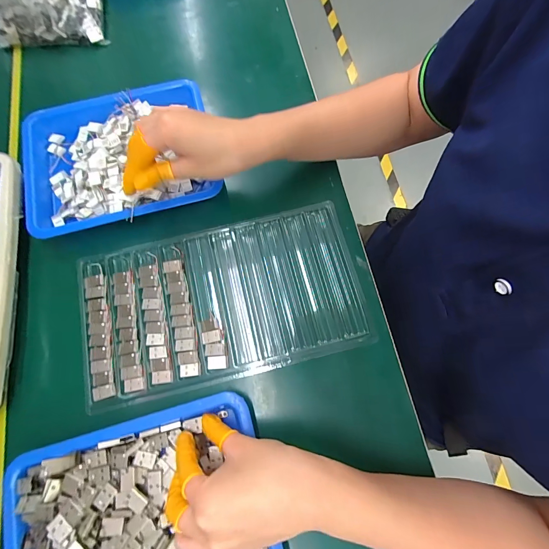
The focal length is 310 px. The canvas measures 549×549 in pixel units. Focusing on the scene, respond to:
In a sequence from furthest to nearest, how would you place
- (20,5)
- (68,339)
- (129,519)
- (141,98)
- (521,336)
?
(20,5)
(141,98)
(68,339)
(129,519)
(521,336)

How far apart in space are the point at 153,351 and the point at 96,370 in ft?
0.188

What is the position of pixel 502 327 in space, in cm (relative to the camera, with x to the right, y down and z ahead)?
(14.5, 3.4, 19.5)

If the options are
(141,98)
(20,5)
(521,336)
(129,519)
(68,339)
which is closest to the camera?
(521,336)

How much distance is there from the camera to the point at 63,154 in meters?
0.380

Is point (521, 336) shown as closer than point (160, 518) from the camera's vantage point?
Yes

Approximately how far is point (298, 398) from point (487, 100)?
0.955 feet

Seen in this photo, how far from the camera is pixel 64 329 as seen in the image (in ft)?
1.099

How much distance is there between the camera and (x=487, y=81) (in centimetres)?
21.5

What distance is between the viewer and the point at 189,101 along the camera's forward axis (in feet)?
1.291

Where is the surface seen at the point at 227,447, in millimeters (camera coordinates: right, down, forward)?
(-37, 136, 241)

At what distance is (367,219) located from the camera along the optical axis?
121.7 cm

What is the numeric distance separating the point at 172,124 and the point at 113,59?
31.7cm

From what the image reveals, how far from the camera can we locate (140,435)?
275 millimetres

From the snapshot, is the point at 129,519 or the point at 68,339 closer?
the point at 129,519

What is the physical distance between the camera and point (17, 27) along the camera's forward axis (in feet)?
1.401

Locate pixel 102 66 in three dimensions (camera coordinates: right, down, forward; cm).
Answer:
(-26.3, -32.0, 47.0)

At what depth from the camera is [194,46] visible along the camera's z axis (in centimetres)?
44.9

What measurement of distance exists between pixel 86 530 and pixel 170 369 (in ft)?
0.443

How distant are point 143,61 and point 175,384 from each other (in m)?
0.474

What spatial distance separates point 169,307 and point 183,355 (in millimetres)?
53

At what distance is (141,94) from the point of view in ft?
1.240

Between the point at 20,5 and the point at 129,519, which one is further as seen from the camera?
the point at 20,5
